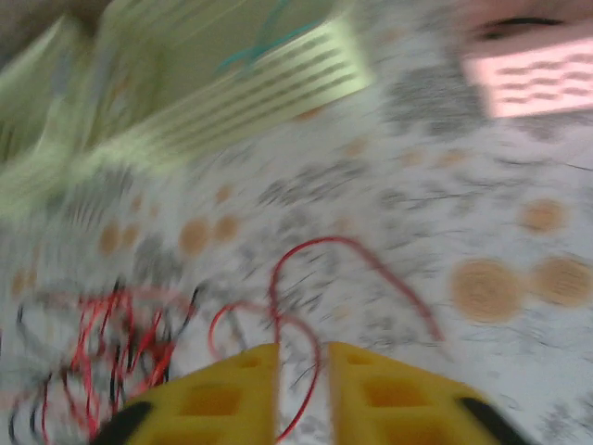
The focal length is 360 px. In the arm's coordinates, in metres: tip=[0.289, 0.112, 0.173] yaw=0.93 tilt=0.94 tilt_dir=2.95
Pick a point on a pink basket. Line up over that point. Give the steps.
Pink basket: at (532, 71)
Going straight down, the gripper lands at: (435, 360)
Error right in the image ≈ 0.082 m
Error up in the image ≈ 0.137 m
Image right, in the arm's axes = (cos(yaw), sin(yaw)) = (cos(0.93), sin(0.93)) = (0.598, 0.802)
Image up, in the arm's axes = (-sin(yaw), cos(yaw)) = (-0.802, 0.598)
Move = error right × image right + error up × image up = 0.082 × (0.598, 0.802) + 0.137 × (-0.802, 0.598) = (-0.061, 0.148) m
Target = tip + move = (0.289, 0.112) + (-0.061, 0.148) = (0.228, 0.260) m
Length of the move = √((-0.061)² + 0.148²) = 0.160 m
Lined up to begin with (within 0.02 m)? 0.160 ≥ 0.02, so no
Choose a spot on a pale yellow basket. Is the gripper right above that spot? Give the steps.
Pale yellow basket: at (146, 90)
Going straight down, the gripper lands at: (435, 360)
Error right in the image ≈ -0.284 m
Error up in the image ≈ 0.314 m
Image right, in the arm's axes = (cos(yaw), sin(yaw)) = (cos(0.93), sin(0.93)) = (0.598, 0.802)
Image up, in the arm's axes = (-sin(yaw), cos(yaw)) = (-0.802, 0.598)
Move = error right × image right + error up × image up = -0.284 × (0.598, 0.802) + 0.314 × (-0.802, 0.598) = (-0.422, -0.040) m
Target = tip + move = (0.289, 0.112) + (-0.422, -0.040) = (-0.133, 0.072) m
Length of the move = √((-0.422)² + (-0.040)²) = 0.424 m
Lined up (within 0.02 m)? 0.424 ≥ 0.02, so no
